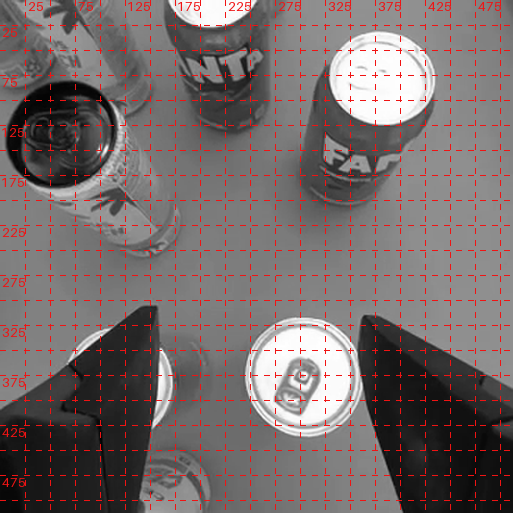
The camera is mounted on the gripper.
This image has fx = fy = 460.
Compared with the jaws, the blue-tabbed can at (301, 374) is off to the right.
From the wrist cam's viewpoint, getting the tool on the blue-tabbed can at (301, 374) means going down.
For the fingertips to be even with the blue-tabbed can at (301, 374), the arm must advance 8cm.
